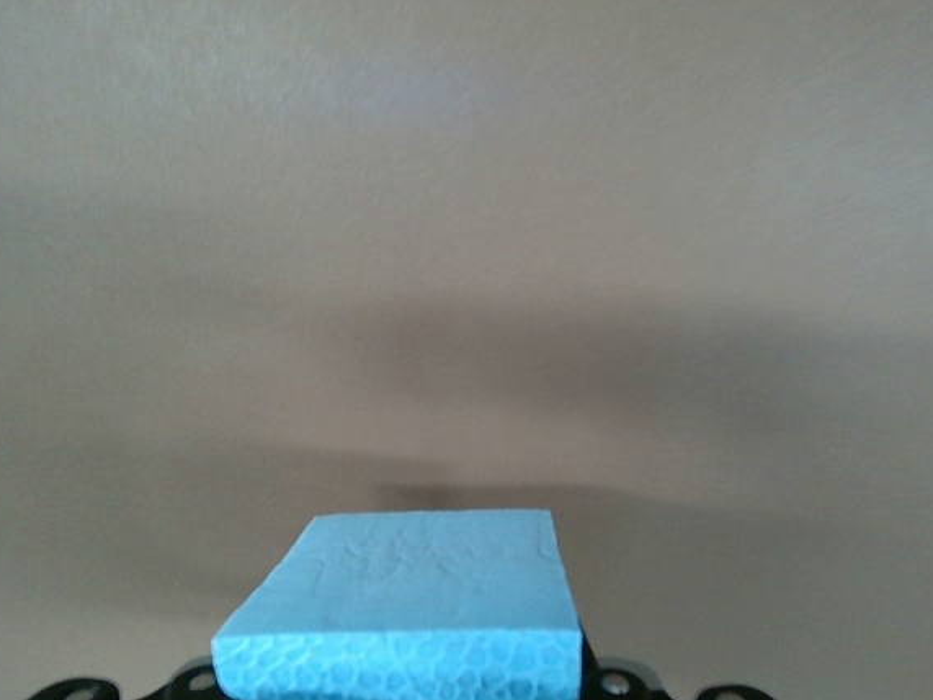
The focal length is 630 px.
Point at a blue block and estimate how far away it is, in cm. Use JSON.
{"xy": [404, 650], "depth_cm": 10.7}
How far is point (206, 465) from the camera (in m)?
0.20
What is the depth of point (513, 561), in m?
0.13
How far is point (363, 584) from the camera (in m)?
0.12
